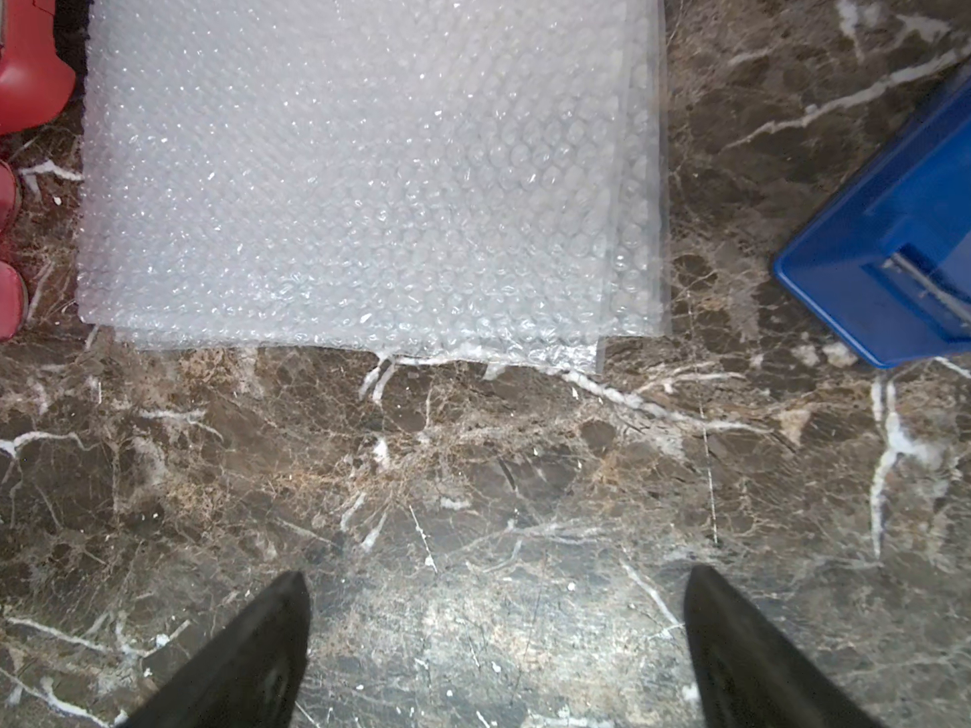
Prompt: How far to the left or right of where the gripper is pointing is the bubble wrap @ <371, 126> in metres? Just the number. Positive means left.
Response: +0.067

Prompt: In the wrist camera, up or down from the end effector centerline, how far is the bubble wrap @ <371, 126> in metres? Just the number. Positive means down.
Response: -0.075

Prompt: Along the gripper's pointing direction, would the bubble wrap @ <371, 126> lie beyond a 0.4 m advance?
Response: no

